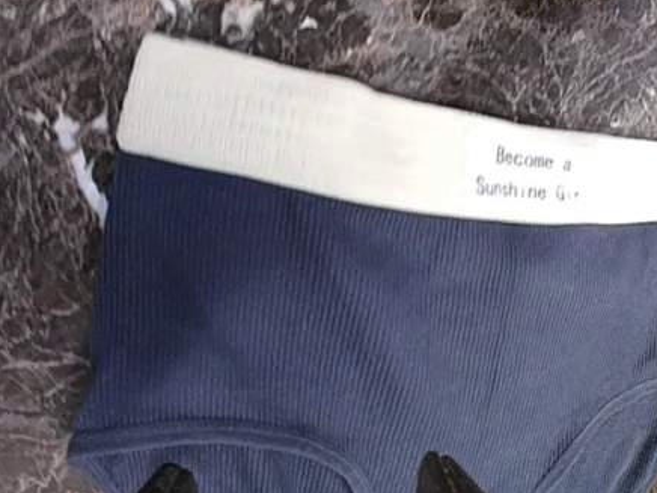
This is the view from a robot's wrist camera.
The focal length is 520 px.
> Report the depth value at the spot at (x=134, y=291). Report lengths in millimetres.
147 mm
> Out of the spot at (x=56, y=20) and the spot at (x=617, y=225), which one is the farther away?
the spot at (x=617, y=225)
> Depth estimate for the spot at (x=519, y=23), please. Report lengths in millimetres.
177 mm
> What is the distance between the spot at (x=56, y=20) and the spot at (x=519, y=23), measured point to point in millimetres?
166 mm
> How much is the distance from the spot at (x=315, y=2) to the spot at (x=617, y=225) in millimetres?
146 mm
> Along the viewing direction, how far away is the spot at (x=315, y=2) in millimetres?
157 mm
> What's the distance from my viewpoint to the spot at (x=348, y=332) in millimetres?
167 mm
